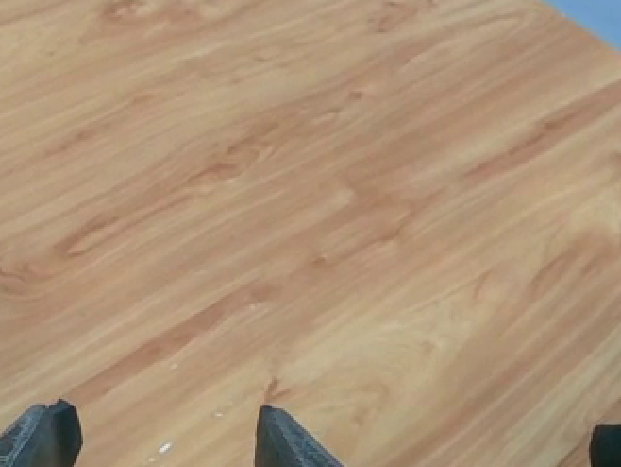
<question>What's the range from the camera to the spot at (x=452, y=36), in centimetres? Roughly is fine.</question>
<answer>The camera sees the spot at (x=452, y=36) at a depth of 77 cm.</answer>
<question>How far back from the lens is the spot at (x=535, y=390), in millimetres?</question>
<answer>The z-distance from the camera to the spot at (x=535, y=390) is 532 mm.</answer>
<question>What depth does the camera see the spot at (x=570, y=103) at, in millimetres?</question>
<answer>Relative to the camera, the spot at (x=570, y=103) sits at a depth of 745 mm.</answer>
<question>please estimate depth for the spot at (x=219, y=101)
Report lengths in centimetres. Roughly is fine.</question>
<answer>Relative to the camera, the spot at (x=219, y=101) sits at a depth of 64 cm.</answer>
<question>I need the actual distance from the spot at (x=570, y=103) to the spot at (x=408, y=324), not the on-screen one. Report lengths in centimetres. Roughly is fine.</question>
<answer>The straight-line distance between the spot at (x=570, y=103) and the spot at (x=408, y=324) is 30 cm.</answer>
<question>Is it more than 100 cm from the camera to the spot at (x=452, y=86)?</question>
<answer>no</answer>
